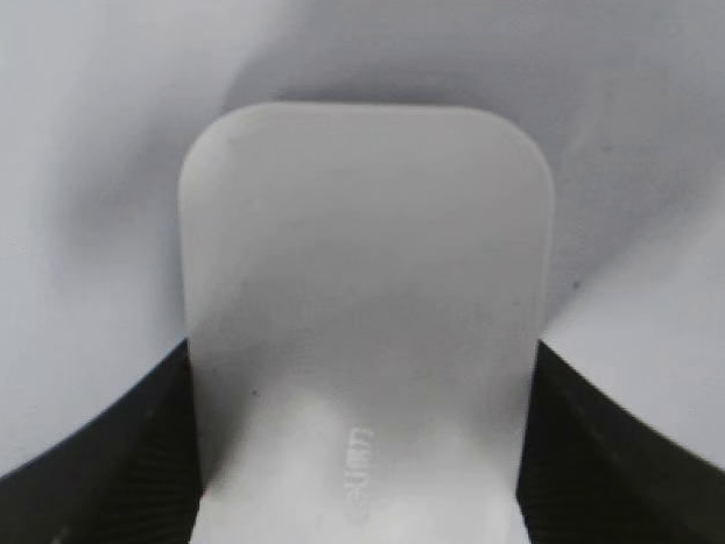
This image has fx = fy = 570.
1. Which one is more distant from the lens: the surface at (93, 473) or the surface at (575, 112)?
The surface at (575, 112)
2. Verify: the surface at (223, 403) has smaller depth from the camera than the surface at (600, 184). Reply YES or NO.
YES
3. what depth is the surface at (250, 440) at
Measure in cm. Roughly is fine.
Approx. 11 cm
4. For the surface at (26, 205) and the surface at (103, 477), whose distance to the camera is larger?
The surface at (26, 205)
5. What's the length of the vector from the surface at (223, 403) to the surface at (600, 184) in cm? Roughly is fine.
Approx. 10 cm
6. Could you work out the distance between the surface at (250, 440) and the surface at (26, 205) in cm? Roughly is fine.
Approx. 8 cm
